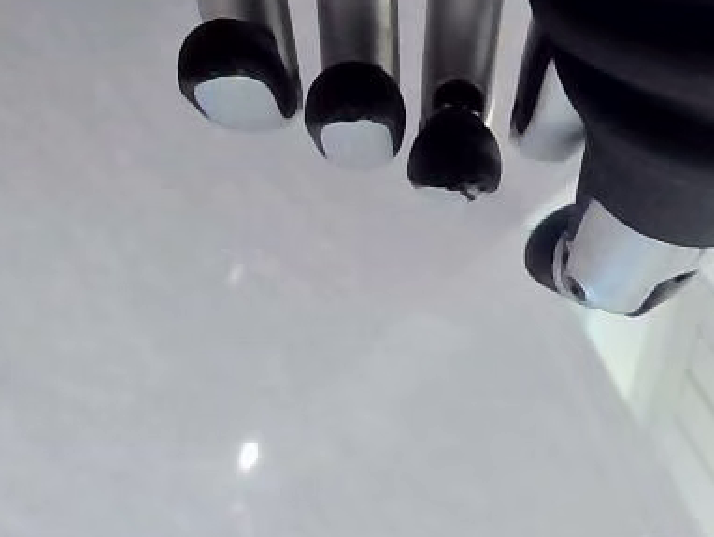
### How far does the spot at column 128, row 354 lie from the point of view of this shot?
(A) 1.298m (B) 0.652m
B

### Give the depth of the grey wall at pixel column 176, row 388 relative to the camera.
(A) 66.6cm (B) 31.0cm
A

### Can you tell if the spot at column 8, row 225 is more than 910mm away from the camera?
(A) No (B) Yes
A

